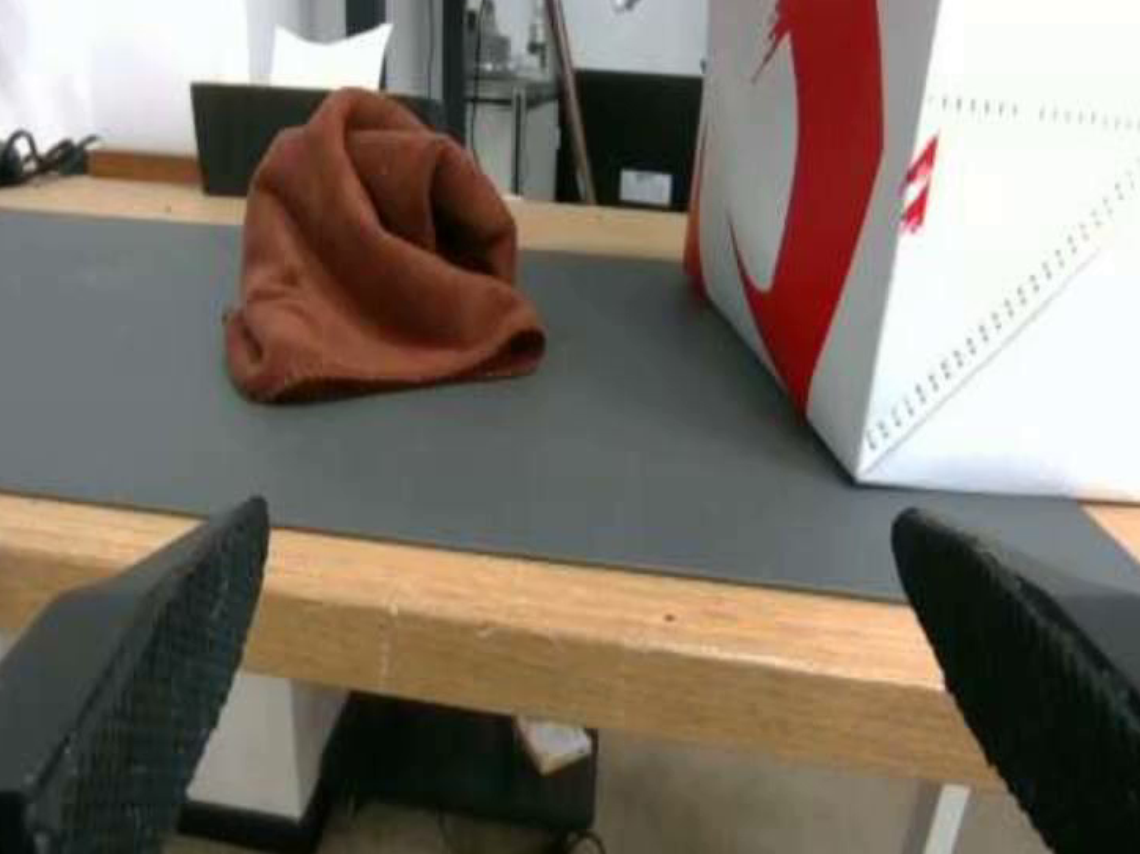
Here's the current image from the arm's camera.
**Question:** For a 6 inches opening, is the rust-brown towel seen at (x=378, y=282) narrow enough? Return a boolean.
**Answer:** true

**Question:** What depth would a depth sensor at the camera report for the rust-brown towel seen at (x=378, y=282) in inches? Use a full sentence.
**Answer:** The photo places the rust-brown towel seen at (x=378, y=282) at a depth of 13.5 inches.

